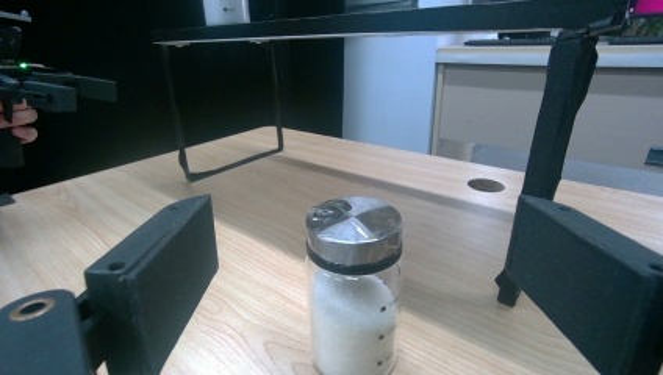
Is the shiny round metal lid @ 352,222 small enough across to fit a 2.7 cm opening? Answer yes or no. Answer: no
